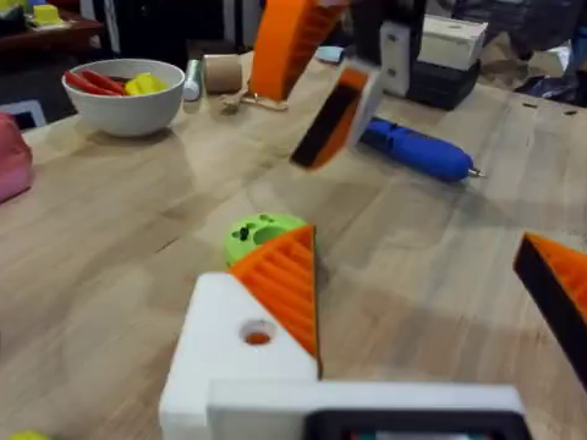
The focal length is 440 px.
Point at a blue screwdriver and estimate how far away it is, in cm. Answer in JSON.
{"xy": [418, 150], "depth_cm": 57.1}
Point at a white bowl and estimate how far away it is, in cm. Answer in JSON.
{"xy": [125, 115], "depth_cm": 55.4}
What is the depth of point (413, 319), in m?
0.382
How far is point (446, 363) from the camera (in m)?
0.348
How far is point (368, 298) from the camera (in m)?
0.398
